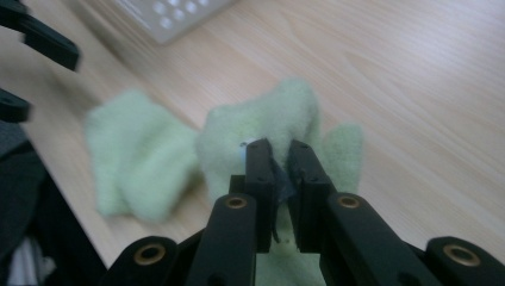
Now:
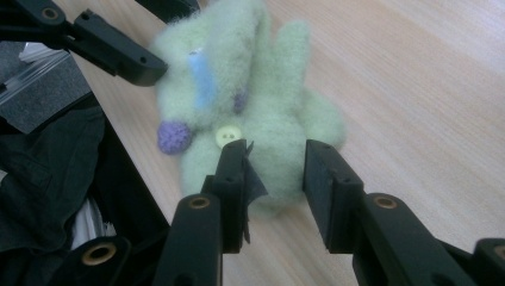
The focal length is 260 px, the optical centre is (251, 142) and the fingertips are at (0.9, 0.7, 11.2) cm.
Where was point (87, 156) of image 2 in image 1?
[27, 196]
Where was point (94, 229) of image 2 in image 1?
[32, 264]
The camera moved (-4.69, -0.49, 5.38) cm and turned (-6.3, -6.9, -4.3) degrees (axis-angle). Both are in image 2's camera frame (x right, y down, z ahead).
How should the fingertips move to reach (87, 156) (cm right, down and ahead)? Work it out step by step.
Same point in image 1: (27, 196)
Lens distortion: small, but the point shifts too little to triangulate reliably
Depth by eye ≈ 25.5 cm
Right of the camera ≈ -16.3 cm
Down from the camera ≈ 1.4 cm
From the fingertips = (right, down, depth) − fingertips = (-16.3, 1.4, 25.5) − (0.9, 0.7, 11.2) = (-17.2, 0.7, 14.3) cm
Would the fingertips close on that exact spot? no
